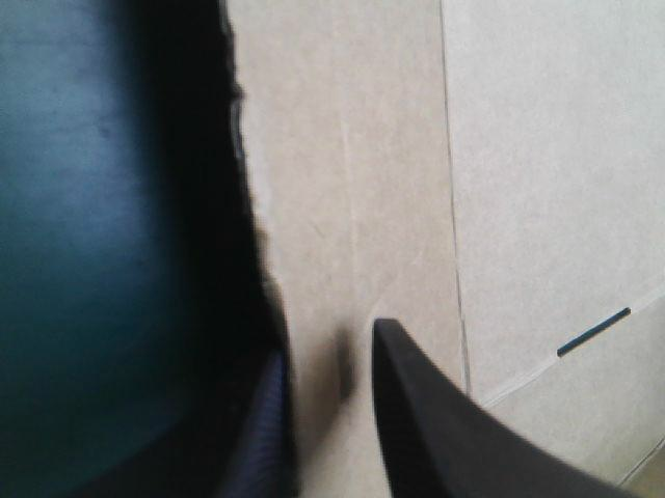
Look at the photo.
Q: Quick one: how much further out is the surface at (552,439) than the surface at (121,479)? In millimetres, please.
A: My estimate is 166mm.
